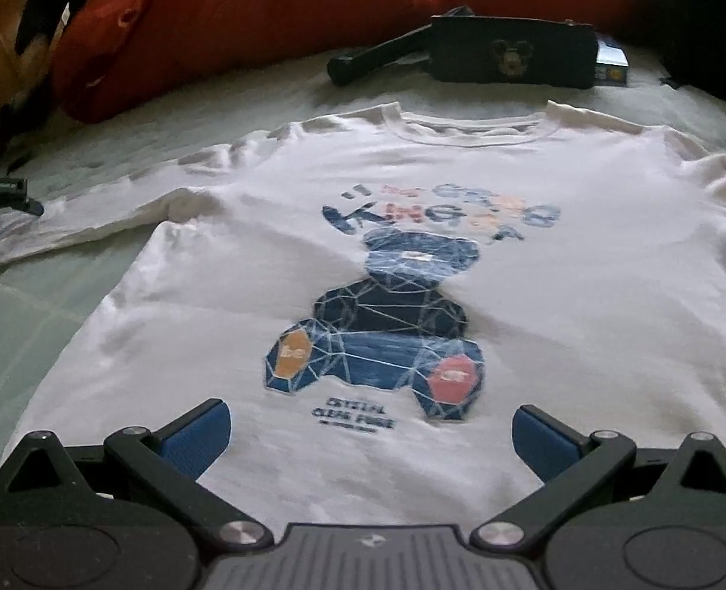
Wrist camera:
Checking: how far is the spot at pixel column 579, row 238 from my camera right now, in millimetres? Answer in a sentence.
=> Relative to the camera, the spot at pixel column 579, row 238 sits at a depth of 228 millimetres.
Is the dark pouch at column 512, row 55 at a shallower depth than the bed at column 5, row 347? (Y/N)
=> N.
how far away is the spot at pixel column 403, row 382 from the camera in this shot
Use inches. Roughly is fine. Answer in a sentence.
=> The distance from the camera to the spot at pixel column 403, row 382 is 7 inches.
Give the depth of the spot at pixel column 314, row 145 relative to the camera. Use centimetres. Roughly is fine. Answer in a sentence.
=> From the viewpoint of this photo, the spot at pixel column 314, row 145 is 38 centimetres away.
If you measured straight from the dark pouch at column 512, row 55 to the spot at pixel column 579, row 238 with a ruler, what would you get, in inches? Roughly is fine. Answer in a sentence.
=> The straight-line distance between the dark pouch at column 512, row 55 and the spot at pixel column 579, row 238 is 13 inches.
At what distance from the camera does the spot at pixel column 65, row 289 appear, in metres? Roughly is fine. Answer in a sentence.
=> Seen from the camera, the spot at pixel column 65, row 289 lies at a depth of 0.30 metres.
